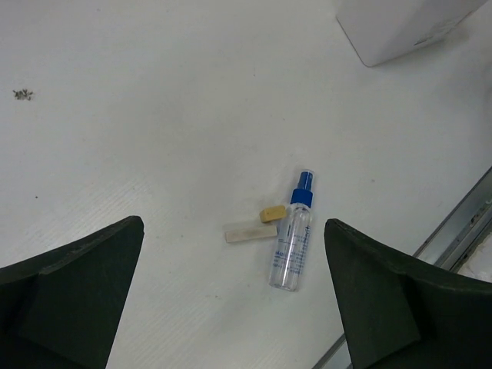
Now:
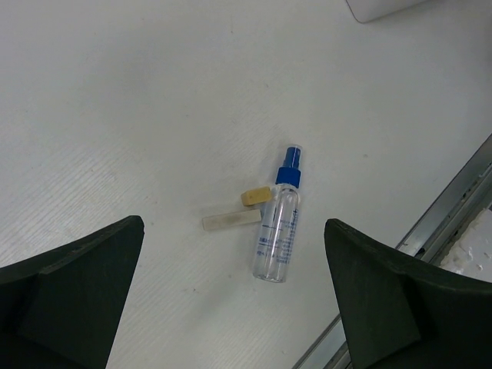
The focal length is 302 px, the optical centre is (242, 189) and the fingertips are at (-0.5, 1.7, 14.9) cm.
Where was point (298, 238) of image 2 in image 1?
[311, 252]
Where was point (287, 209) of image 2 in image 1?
[300, 226]
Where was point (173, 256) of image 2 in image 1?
[198, 265]
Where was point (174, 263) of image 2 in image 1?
[199, 271]
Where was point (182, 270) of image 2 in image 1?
[206, 278]
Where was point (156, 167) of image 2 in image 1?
[187, 187]
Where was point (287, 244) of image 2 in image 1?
[300, 257]
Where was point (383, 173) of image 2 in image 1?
[391, 196]
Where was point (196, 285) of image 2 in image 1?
[218, 292]
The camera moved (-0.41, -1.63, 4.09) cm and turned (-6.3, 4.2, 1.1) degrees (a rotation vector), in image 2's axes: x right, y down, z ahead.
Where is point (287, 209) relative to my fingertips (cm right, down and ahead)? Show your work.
Same point in image 1: (300, 226)
Lens distortion: small
With the camera's turn undone = (300, 226) rotated by (6.3, -4.2, -1.1) degrees = (277, 191)
Disparity in y = 191 − 209 = -18 px
Pixels from centre = 191 − 189 = 2 px
Depth = (focal length × move down − pixels from centre × move ahead) / disparity = (302 × (-1.63) − 2 × 4.09) / (-18) = (-492.26 − 8.18) / (-18) = -500.44 / (-18) = 27.8 cm
Right of the camera = (x − centre x) × depth / focal length = (287 − 242) × 27.8 / 302 = 4.1 cm
Down from the camera = (y − centre y) × depth / focal length = (209 − 189) × 27.8 / 302 = 1.8 cm
Offset = (right, down, depth) − fingertips = (4.1, 1.8, 27.8) − (-0.5, 1.7, 14.9) = (4.6, 0.1, 12.9) cm
Between the fingers? no
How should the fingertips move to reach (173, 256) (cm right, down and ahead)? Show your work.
Same point in image 1: (198, 265)
Lens distortion: small
With the camera's turn undone = (198, 265) rotated by (6.3, -4.2, -1.1) degrees = (177, 232)
Disparity in y = 232 − 256 = -24 px
Pixels from centre = 232 − 189 = 43 px
Depth = (focal length × move down − pixels from centre × move ahead) / disparity = (302 × (-1.63) − 43 × 4.09) / (-24) = (-492.26 − 175.87) / (-24) = -668.13 / (-24) = 27.8 cm
Right of the camera = (x − centre x) × depth / focal length = (173 − 242) × 27.8 / 302 = -6.4 cm
Down from the camera = (y − centre y) × depth / focal length = (256 − 189) × 27.8 / 302 = 6.2 cm
Offset = (right, down, depth) − fingertips = (-6.4, 6.2, 27.8) − (-0.5, 1.7, 14.9) = (-5.9, 4.5, 12.9) cm
Between the fingers? no
